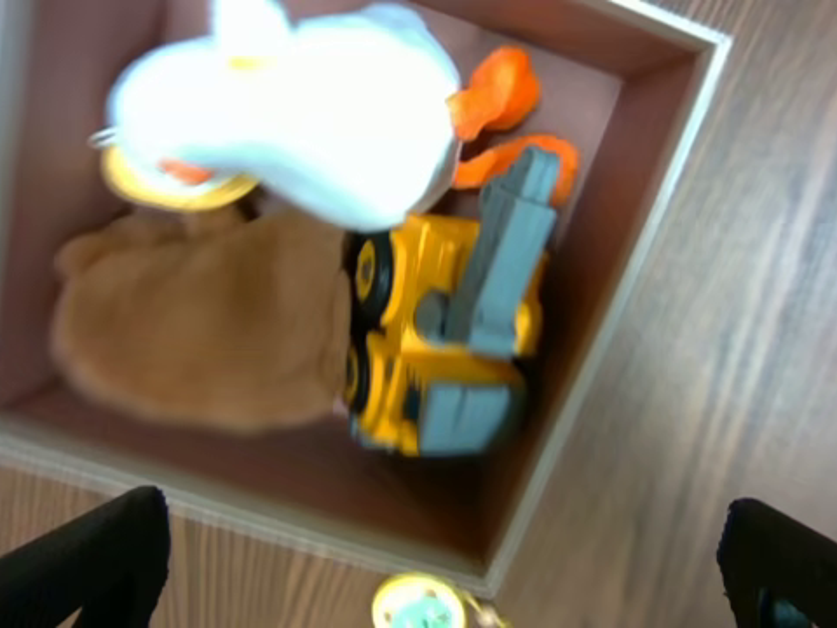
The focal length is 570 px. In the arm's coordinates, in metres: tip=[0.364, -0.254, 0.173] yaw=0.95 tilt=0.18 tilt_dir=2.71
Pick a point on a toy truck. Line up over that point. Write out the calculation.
Toy truck: at (447, 273)
Spot straight below the gripper: (455, 341)
Gap right in the image ≈ -0.003 m
Gap up in the image ≈ 0.018 m
Image right, in the arm's axes = (cos(yaw), sin(yaw)) = (cos(0.95), sin(0.95)) = (0.582, 0.813)
Image up, in the arm's axes = (-sin(yaw), cos(yaw)) = (-0.813, 0.582)
Move = gap right × image right + gap up × image up = -0.003 × (0.582, 0.813) + 0.018 × (-0.813, 0.582) = (-0.016, 0.008) m
Target = tip + move = (0.364, -0.254) + (-0.016, 0.008) = (0.348, -0.246) m
Length of the move = √((-0.016)² + 0.008²) = 0.018 m
Already lined up (within 0.02 m)? 0.018 < 0.02, so yes
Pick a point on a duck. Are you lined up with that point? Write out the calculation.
Duck: at (318, 107)
Spot straight below the gripper: (455, 341)
Gap right in the image ≈ -0.044 m
Gap up in the image ≈ 0.072 m
Image right, in the arm's axes = (cos(yaw), sin(yaw)) = (cos(0.95), sin(0.95)) = (0.582, 0.813)
Image up, in the arm's axes = (-sin(yaw), cos(yaw)) = (-0.813, 0.582)
Move = gap right × image right + gap up × image up = -0.044 × (0.582, 0.813) + 0.072 × (-0.813, 0.582) = (-0.084, 0.006) m
Target = tip + move = (0.364, -0.254) + (-0.084, 0.006) = (0.280, -0.248) m
Length of the move = √((-0.084)² + 0.006²) = 0.084 m
Lined up (within 0.02 m)? 0.084 ≥ 0.02, so no
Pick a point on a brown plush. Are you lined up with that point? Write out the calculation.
Brown plush: at (203, 316)
Spot straight below the gripper: (455, 341)
Gap right in the image ≈ -0.083 m
Gap up in the image ≈ 0.007 m
Image right, in the arm's axes = (cos(yaw), sin(yaw)) = (cos(0.95), sin(0.95)) = (0.582, 0.813)
Image up, in the arm's axes = (-sin(yaw), cos(yaw)) = (-0.813, 0.582)
Move = gap right × image right + gap up × image up = -0.083 × (0.582, 0.813) + 0.007 × (-0.813, 0.582) = (-0.054, -0.063) m
Target = tip + move = (0.364, -0.254) + (-0.054, -0.063) = (0.310, -0.317) m
Length of the move = √((-0.054)² + (-0.063)²) = 0.083 m
Lined up (within 0.02 m)? 0.083 ≥ 0.02, so no
